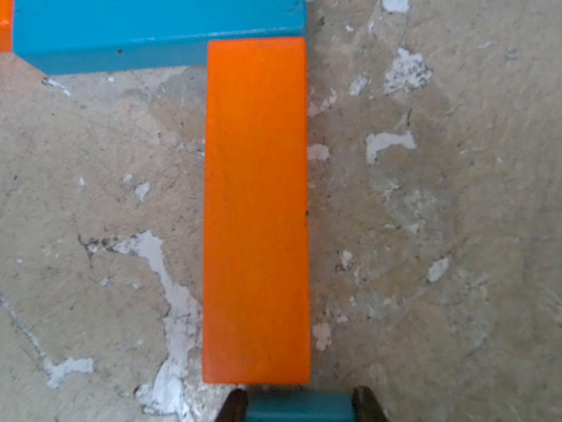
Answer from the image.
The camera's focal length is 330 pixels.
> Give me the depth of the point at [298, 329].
It's about 87 millimeters away.
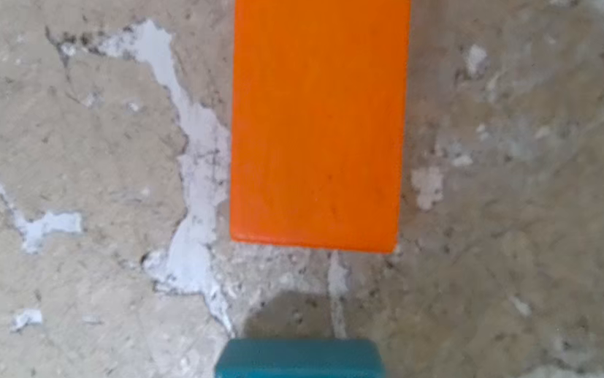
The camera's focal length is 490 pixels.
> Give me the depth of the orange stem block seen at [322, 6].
It's about 80 millimeters away.
